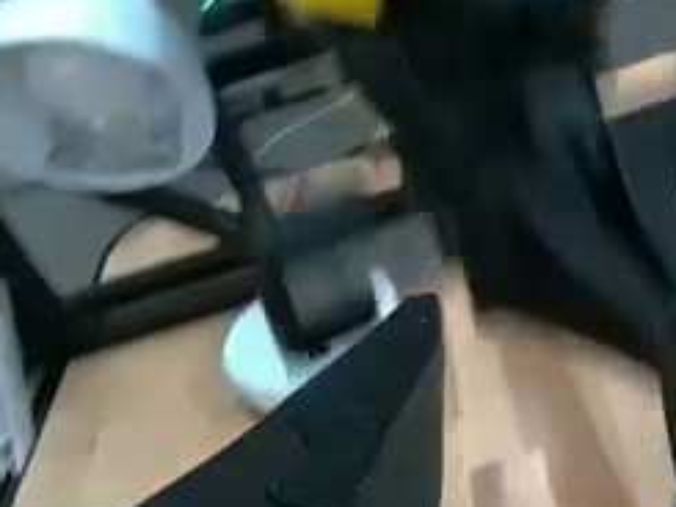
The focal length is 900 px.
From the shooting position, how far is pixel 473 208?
9.37 inches

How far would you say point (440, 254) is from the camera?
25.9cm

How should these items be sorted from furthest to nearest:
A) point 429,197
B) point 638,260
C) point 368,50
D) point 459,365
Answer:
point 459,365 → point 368,50 → point 429,197 → point 638,260

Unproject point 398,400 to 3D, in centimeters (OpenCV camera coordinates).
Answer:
(0.5, 1.2, 7.7)

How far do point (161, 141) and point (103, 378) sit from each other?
0.889 ft

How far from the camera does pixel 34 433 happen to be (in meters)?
0.709

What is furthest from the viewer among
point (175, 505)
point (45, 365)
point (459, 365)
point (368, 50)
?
point (45, 365)

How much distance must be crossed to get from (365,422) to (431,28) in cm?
21.3

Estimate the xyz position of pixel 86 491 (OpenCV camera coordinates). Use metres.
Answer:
(-0.161, 0.155, 0.636)

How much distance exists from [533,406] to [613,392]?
49 mm

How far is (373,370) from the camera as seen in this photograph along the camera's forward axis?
0.274 feet

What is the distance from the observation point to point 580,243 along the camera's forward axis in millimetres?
231

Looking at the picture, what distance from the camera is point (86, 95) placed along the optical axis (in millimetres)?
490

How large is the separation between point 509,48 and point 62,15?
25.9cm

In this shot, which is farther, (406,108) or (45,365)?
(45,365)

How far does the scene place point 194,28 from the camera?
1097 mm

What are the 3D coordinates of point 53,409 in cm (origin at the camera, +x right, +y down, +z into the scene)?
(-20.9, 11.5, 72.5)

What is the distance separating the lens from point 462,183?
0.246 metres

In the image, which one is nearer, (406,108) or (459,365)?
(406,108)

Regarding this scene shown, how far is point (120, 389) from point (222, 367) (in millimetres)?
85

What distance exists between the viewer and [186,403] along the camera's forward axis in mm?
667

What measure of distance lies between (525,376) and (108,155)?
279 mm

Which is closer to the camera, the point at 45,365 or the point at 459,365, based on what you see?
the point at 459,365
